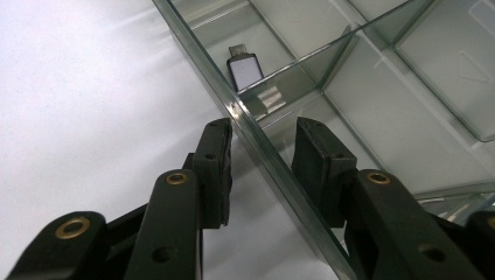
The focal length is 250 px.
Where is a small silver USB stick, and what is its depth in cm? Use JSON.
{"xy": [244, 70], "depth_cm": 11.6}
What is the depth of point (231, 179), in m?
0.108
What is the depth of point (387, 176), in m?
0.062
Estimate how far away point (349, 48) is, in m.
0.090
